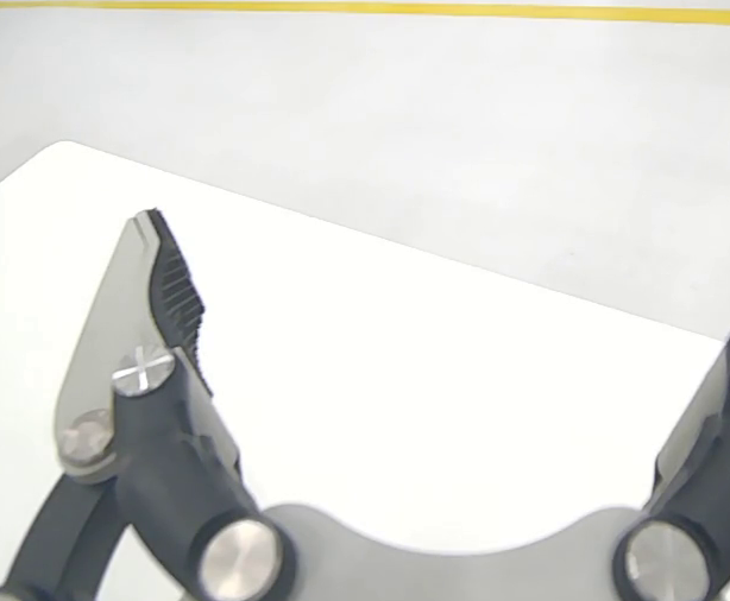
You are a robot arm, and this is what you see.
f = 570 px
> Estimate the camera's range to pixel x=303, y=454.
It's roughly 40.1 cm from the lens.
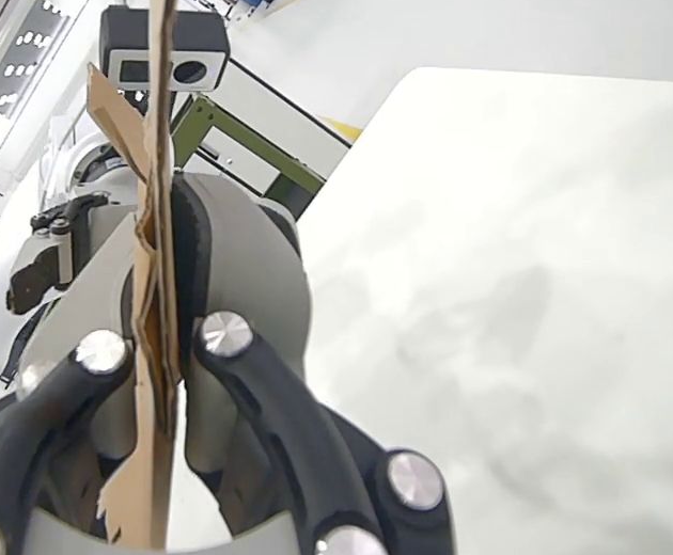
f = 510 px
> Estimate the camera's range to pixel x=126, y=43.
It's roughly 21.8 cm from the lens.
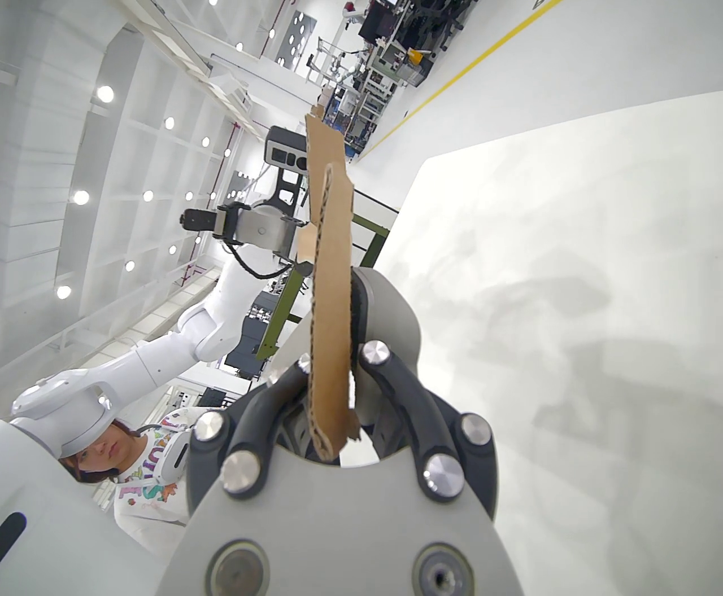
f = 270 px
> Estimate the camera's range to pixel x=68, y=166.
It's roughly 315.8 cm from the lens.
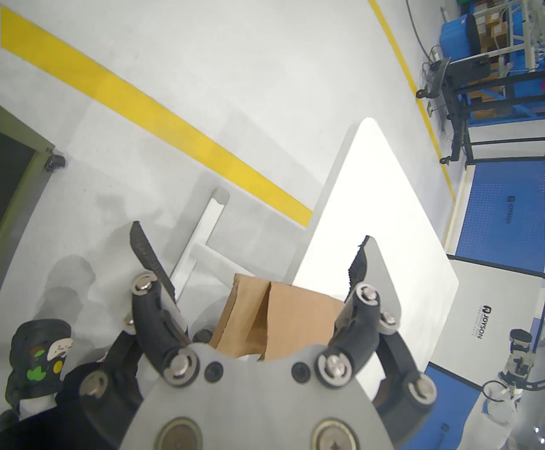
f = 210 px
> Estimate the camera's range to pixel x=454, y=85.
It's roughly 171.4 cm from the lens.
